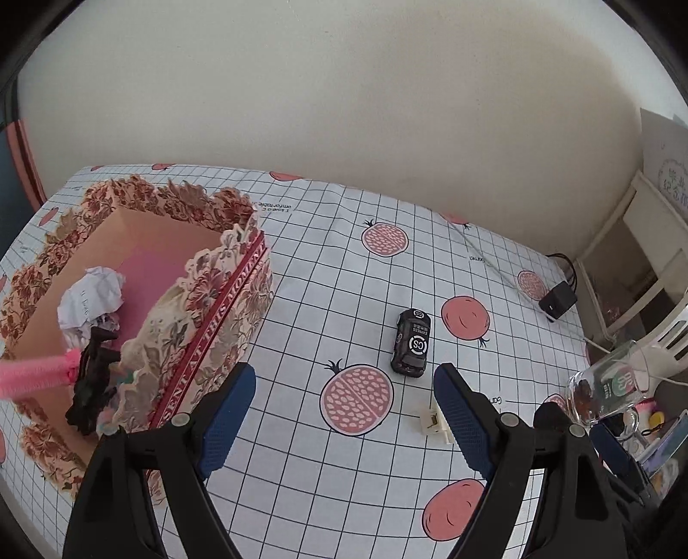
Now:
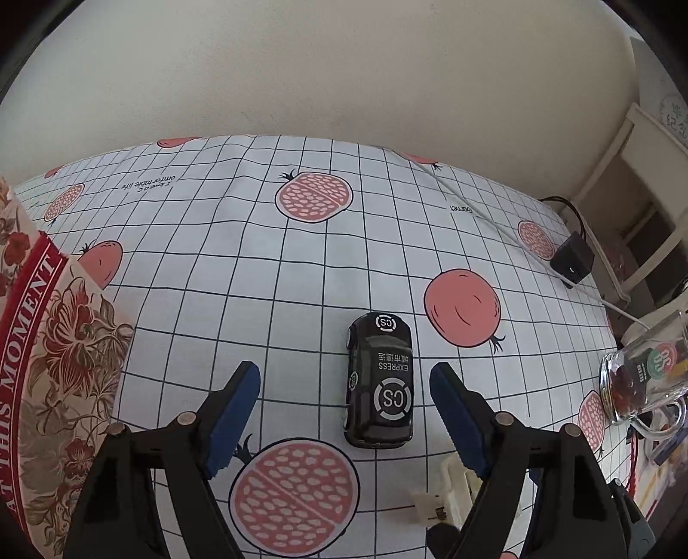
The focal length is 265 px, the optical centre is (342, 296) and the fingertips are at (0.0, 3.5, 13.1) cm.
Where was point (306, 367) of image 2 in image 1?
[374, 331]
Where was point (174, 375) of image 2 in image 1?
[300, 324]
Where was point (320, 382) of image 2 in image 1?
[381, 339]
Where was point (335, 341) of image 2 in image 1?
[391, 321]
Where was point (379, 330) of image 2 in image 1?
[415, 316]
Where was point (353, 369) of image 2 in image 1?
[399, 333]
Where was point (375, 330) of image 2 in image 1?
[412, 316]
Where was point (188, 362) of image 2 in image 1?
[309, 318]
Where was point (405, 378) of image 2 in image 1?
[425, 337]
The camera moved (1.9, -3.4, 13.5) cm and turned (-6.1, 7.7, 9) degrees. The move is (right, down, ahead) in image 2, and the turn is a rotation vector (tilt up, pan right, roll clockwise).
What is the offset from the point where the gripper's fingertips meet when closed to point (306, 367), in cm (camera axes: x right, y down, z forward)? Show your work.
In image 1: (374, 331)
Lens distortion: small
Without the rotation = (374, 331) rotated by (6.1, -7.7, -9) degrees = (341, 300)
Disparity in y = 300 - 367 = -67 px
Pixels from centre = 300 - 296 = 4 px
Depth = (focal length * move down - pixels from centre * move ahead) / disparity = (265 * (-3.4) - 4 * 13.5) / (-67) = (-901 - 54) / (-67) = -955 / (-67) = 14.3 cm
Right of the camera: about -2.0 cm
Down from the camera: about 4.0 cm
Offset = (right, down, depth) - fingertips = (-2.0, 4.0, 14.3) - (0.0, 3.5, 13.1) = (-2.0, 0.5, 1.2) cm
Is that point where the fingertips would close? maybe
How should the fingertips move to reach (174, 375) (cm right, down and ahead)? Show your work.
In image 1: (300, 324)
Lens distortion: too large to triangulate
Depth by eye: about 12.0 cm
Right of the camera: about -9.3 cm
Down from the camera: about 4.4 cm
Offset = (right, down, depth) - fingertips = (-9.3, 4.4, 12.0) - (0.0, 3.5, 13.1) = (-9.3, 0.9, -1.1) cm
Is that point where the fingertips would close? no
